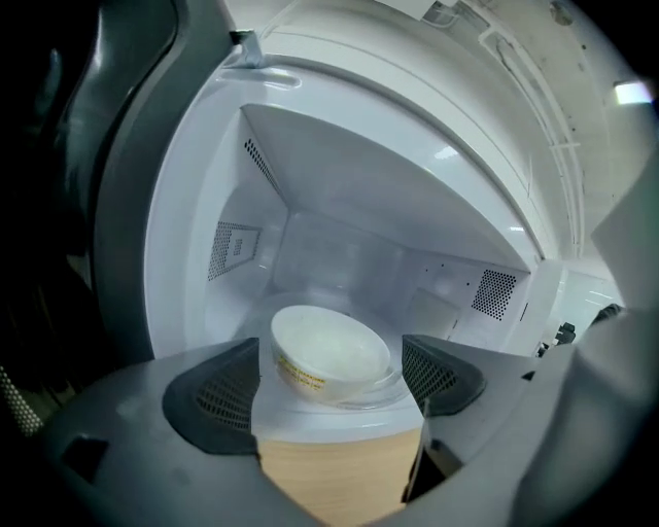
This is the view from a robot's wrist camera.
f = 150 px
(1) What distance is there between the spot at pixel 208,238 and the spot at pixel 442,258 in mm? Answer in a sentence.
Solution: The vector from the spot at pixel 208,238 to the spot at pixel 442,258 has a length of 304 millimetres.
(2) Under 700 millimetres from the camera, the spot at pixel 361,234?
Solution: yes
(3) Based on this photo, what's the distance between the spot at pixel 361,234 and the spot at pixel 211,288 in mm? Answer in a sentence.
Solution: The straight-line distance between the spot at pixel 361,234 and the spot at pixel 211,288 is 272 millimetres.
(4) depth of the spot at pixel 391,253
(Unit: mm) Answer in a sentence.
Solution: The distance from the camera to the spot at pixel 391,253 is 331 millimetres.
(5) Compared with the spot at pixel 208,238, is the spot at pixel 211,288 closer to the camera?
Solution: no
(6) Can you tell how far the spot at pixel 410,367 is from the camera in mm? Answer in a sentence.
Solution: From where the picture was taken, the spot at pixel 410,367 is about 68 millimetres away.
